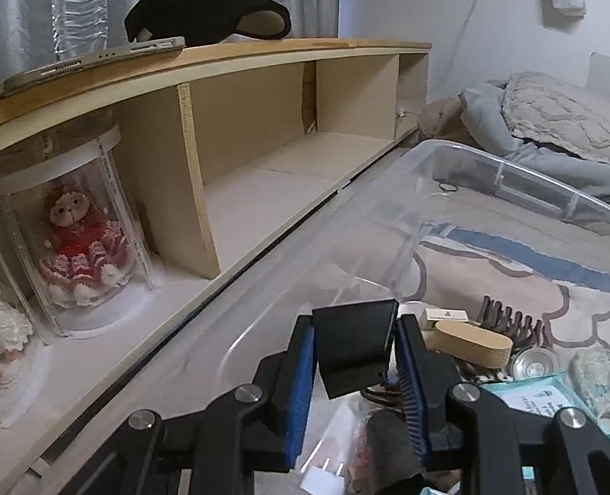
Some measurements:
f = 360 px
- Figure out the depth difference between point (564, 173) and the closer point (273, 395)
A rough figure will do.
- 52 cm.
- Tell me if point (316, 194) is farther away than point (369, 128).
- No.
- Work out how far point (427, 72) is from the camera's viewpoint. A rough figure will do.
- 108 cm.
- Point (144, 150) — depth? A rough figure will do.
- 40 cm.
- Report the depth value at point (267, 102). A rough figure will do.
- 83 cm.
